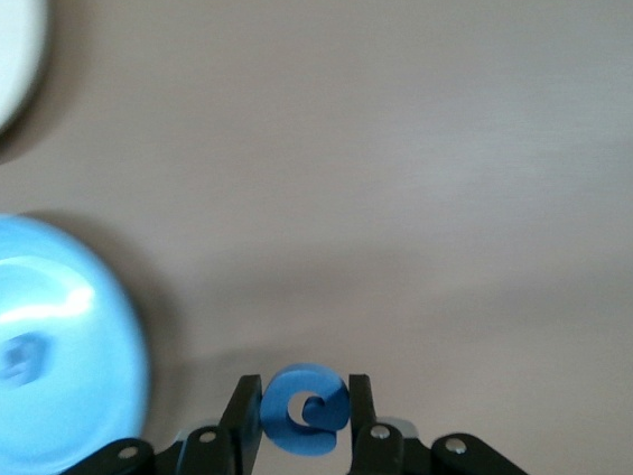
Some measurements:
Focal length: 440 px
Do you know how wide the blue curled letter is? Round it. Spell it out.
Three centimetres
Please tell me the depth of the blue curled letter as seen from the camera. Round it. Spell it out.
Fourteen centimetres
